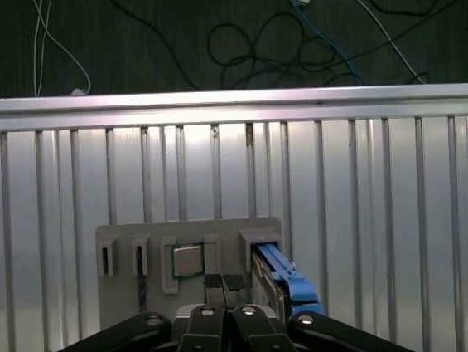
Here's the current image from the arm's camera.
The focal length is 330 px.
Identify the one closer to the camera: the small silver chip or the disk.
Comparing how far the small silver chip and the disk are from the camera, the nearer is the disk.

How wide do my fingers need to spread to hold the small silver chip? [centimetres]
The breadth of the small silver chip is about 3.2 cm.

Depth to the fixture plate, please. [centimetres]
Relative to the camera, the fixture plate sits at a depth of 36.4 cm.

